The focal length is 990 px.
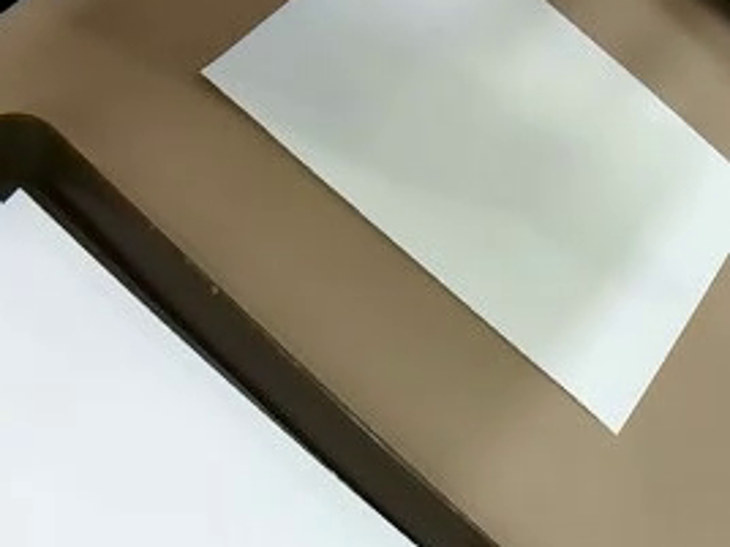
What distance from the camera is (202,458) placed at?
1.424 feet

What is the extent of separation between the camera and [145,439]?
1.411 feet

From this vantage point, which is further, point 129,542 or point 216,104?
point 216,104

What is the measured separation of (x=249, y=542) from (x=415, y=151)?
0.23 metres

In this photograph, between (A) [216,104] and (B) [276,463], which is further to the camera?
(A) [216,104]

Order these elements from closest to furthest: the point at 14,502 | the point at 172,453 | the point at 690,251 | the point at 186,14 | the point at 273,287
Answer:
the point at 14,502 → the point at 172,453 → the point at 273,287 → the point at 186,14 → the point at 690,251

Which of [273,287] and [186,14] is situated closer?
[273,287]

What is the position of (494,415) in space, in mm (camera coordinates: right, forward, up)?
(65, 490, -71)

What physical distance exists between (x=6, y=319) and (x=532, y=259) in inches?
10.86

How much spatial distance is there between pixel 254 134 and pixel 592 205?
19.8 cm

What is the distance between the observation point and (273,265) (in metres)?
0.49

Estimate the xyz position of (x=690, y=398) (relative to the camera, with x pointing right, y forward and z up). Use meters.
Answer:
(0.182, 0.527, -0.070)

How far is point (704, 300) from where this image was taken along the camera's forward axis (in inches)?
21.89

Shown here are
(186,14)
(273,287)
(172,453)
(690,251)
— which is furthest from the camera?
(690,251)

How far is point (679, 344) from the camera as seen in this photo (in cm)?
53.8

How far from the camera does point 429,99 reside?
21.72 inches

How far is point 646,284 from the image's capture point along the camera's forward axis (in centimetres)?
54.8

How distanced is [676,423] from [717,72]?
0.26 meters

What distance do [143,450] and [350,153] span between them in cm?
19.4

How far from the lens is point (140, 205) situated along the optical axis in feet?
1.57

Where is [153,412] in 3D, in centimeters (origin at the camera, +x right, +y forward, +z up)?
(-9.6, 43.6, -6.2)

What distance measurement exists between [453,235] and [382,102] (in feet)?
0.28

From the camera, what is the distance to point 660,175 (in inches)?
22.91
